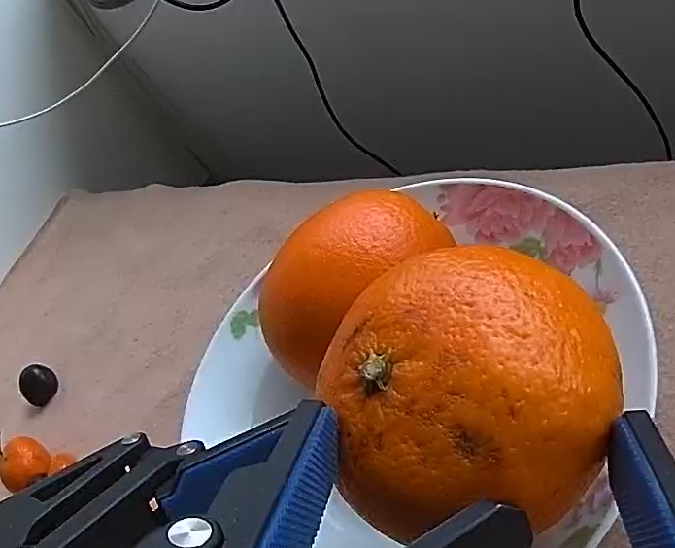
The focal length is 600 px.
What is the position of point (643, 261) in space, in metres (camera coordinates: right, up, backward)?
(0.113, 0.004, -0.201)

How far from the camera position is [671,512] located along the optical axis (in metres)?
0.075

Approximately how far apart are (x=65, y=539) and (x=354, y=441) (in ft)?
0.253

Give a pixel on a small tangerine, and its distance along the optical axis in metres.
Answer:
(22,462), 0.312 metres

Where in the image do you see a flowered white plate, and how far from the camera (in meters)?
[629, 315], 0.161 meters

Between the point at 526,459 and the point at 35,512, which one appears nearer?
the point at 526,459

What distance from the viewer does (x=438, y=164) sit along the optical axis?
1.601 feet

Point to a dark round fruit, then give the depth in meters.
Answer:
(39, 385), 0.365 meters

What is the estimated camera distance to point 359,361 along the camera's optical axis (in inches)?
4.86

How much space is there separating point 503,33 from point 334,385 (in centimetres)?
30.5

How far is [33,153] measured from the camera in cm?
53.8

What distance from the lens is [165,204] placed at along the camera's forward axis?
42.7 cm

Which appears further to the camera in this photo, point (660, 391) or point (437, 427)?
point (660, 391)

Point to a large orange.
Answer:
[493,373]

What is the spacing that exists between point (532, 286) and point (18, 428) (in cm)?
38.9

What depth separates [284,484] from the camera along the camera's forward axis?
0.308 ft

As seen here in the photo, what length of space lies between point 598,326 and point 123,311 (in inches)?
12.84

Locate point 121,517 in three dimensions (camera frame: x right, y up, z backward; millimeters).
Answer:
(-58, -61, -138)

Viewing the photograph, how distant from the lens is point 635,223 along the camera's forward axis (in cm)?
21.3

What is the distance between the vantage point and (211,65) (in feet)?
1.712
